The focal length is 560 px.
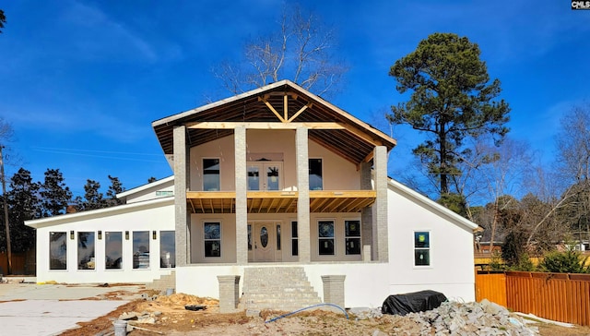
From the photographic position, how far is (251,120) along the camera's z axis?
2509 cm

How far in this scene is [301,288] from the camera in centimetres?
1997

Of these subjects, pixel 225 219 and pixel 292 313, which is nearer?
pixel 292 313

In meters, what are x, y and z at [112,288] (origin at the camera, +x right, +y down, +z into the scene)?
(-7.80, 5.13, 23.98)

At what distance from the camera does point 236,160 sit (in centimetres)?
2169

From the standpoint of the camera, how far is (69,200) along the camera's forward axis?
46719 mm

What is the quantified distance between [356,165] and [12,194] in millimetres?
28598

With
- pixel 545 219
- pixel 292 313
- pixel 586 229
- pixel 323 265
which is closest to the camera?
pixel 292 313

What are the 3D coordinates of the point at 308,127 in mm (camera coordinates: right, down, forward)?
(527, -1580, 22156)

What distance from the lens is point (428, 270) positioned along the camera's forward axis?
2431 cm

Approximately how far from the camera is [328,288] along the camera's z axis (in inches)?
762

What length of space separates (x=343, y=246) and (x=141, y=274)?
9607 millimetres

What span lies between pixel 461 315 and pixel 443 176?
24672 mm

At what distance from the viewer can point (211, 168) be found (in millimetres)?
25422

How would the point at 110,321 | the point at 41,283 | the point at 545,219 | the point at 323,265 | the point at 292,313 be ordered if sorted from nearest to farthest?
the point at 110,321
the point at 292,313
the point at 323,265
the point at 41,283
the point at 545,219

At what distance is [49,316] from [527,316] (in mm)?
16851

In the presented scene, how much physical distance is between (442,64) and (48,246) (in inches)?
1050

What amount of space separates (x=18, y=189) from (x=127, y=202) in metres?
16.7

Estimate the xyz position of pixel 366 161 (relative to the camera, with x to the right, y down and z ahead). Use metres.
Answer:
(3.12, -0.30, 24.56)

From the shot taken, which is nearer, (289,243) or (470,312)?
(470,312)

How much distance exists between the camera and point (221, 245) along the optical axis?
2575cm

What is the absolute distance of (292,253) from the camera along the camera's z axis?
26.1 m

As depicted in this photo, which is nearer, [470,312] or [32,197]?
[470,312]
